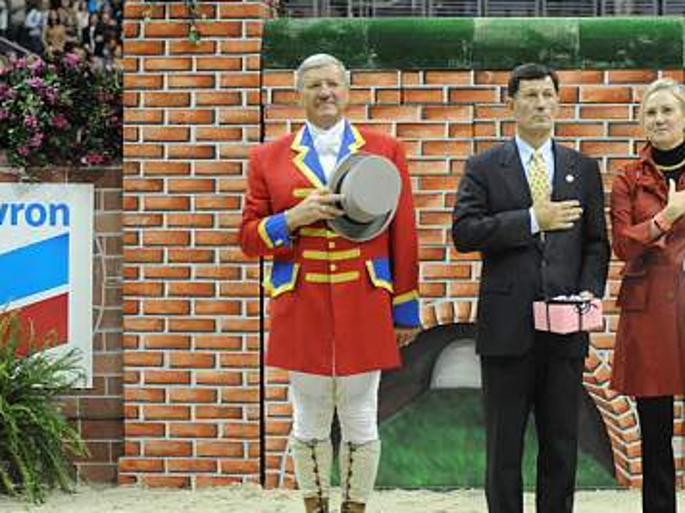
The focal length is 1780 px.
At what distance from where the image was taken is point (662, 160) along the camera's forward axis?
637 centimetres

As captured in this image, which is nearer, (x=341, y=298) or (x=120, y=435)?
(x=341, y=298)

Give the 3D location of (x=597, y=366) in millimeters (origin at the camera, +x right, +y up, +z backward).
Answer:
(1142, -491, -7931)

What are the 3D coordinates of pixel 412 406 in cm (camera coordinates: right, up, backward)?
(32, -68, -808)

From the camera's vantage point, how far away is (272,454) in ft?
26.4

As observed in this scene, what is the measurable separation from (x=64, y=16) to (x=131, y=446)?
1485 cm

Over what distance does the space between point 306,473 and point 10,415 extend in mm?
1966

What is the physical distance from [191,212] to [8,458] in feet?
4.47

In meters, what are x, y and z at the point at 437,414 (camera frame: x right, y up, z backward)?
(0.43, -0.72, -8.07)

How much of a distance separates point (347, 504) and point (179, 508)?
1.52 meters

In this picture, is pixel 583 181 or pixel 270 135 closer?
pixel 583 181

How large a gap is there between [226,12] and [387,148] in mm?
2017

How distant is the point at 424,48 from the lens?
8.02m

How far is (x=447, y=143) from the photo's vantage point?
8013mm

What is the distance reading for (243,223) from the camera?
6.30 metres

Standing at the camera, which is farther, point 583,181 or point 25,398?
point 25,398

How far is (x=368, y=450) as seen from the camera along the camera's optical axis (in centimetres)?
623

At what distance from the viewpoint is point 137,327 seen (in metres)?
8.12

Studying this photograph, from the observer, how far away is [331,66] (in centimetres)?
621

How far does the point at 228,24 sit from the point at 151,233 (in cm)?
101

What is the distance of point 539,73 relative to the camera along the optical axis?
20.3 feet
